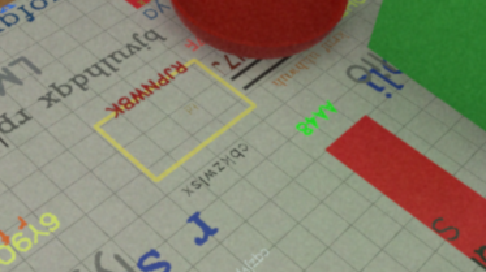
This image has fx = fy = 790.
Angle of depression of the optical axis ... 50 degrees
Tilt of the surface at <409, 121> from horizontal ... 0 degrees
